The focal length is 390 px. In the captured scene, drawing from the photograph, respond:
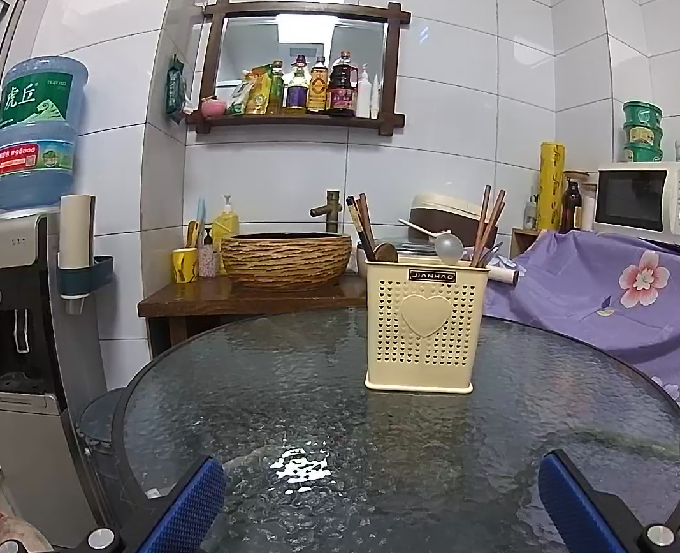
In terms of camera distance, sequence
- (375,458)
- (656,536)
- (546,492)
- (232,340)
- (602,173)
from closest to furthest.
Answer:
(656,536)
(546,492)
(375,458)
(232,340)
(602,173)

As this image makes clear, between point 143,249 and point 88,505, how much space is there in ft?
2.36

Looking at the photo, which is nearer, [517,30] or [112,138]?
[112,138]

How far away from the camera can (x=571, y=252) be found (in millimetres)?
1112

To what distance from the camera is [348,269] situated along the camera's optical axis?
1.36 meters

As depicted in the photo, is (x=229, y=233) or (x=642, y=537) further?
(x=229, y=233)

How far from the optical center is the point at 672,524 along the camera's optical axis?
0.574 feet

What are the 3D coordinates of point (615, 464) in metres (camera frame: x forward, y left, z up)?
(0.277, -0.267, -0.173)

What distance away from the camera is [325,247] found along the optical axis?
1042mm

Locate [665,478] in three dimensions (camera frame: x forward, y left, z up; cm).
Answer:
(23.8, -30.9, -18.0)

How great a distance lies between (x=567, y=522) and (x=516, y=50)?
1850 millimetres

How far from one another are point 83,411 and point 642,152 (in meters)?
1.84

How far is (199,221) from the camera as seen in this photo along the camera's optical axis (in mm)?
1331

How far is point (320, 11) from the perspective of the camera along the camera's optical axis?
125.9cm

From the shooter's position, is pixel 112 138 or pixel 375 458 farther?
pixel 112 138

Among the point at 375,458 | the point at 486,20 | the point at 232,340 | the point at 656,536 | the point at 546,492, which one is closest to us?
the point at 656,536

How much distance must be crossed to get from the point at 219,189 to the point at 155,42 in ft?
2.01

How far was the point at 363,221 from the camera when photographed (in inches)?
18.41

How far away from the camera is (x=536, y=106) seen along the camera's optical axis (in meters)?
1.45

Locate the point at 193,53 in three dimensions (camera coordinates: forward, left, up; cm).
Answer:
(122.6, 56.1, 85.5)

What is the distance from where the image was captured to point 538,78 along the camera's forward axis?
56.13 inches

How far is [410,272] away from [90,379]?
961mm

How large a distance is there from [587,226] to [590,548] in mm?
1391
